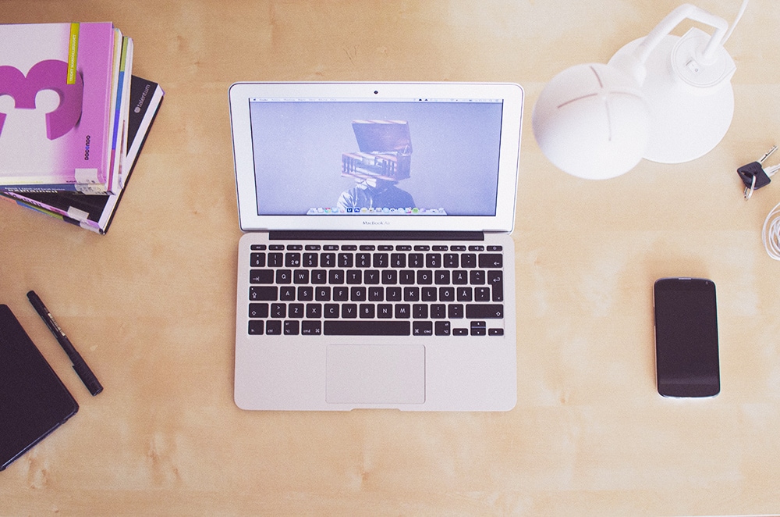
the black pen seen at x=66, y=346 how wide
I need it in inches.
0.5 inches.
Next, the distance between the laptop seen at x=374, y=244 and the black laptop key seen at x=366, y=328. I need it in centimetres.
9.2 centimetres.
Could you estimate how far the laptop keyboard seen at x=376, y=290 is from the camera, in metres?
0.853 metres.
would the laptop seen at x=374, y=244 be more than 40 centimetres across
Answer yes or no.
No.
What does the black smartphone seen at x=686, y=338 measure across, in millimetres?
66 millimetres.
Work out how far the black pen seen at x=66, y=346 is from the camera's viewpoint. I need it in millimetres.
852 millimetres.
